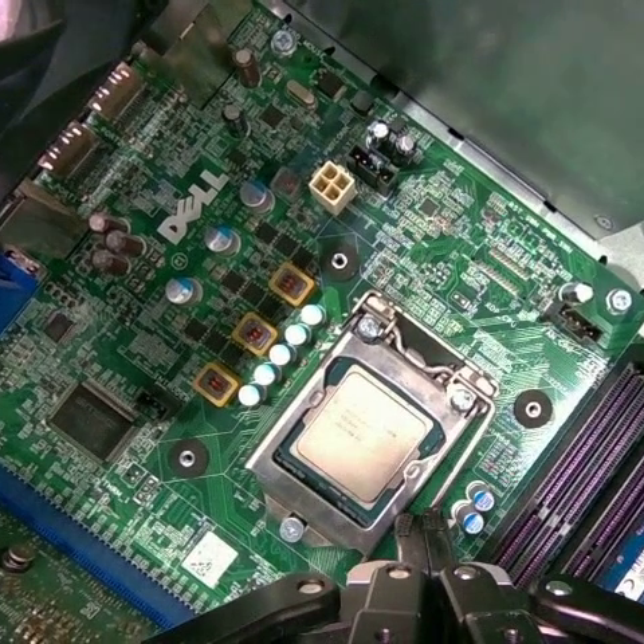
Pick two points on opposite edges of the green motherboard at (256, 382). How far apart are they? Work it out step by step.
Physical span ≈ 15.9 cm
Endpoints: (129, 558), (435, 137)
Apparent span = √((435 - 129)² + (558 - 137)²) = 520 px
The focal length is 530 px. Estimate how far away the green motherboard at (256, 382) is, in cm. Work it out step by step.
Distance from the camera = focal length × physical span / apparent span = 530 × 15.9 / 520 = 16.2 cm
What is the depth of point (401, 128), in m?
0.165
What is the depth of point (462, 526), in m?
0.160
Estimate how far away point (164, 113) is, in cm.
16.4
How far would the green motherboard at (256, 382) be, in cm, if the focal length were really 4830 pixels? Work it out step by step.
Distance from the camera = focal length × physical span / apparent span = 4830 × 15.9 / 520 = 147.7 cm
